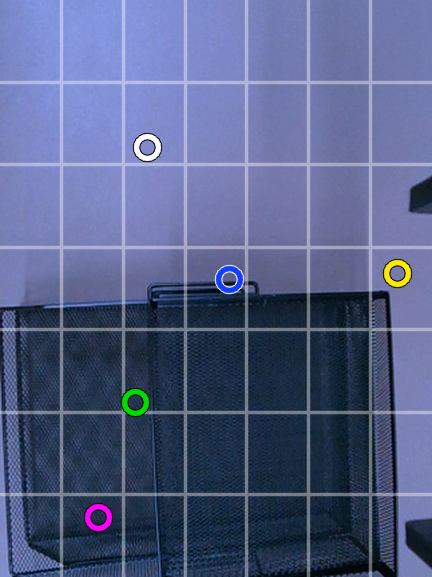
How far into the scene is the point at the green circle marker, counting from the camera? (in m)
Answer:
Measured from the camera, the point at the green circle marker is 0.541m away.
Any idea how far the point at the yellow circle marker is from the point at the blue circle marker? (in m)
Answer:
The real-world distance between the point at the yellow circle marker and the point at the blue circle marker is approximately 0.196m.
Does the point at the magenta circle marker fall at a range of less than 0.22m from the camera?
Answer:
no
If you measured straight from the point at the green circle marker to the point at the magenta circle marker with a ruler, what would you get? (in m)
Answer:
From the point at the green circle marker to the point at the magenta circle marker it is 0.126m.
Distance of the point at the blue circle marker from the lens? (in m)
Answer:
From the lens, the point at the blue circle marker is about 0.563m away.
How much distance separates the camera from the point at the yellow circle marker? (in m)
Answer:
In camera coordinates, the point at the yellow circle marker has a depth of 0.589m.
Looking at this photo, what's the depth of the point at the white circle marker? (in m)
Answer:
The depth of the point at the white circle marker is 0.561m.
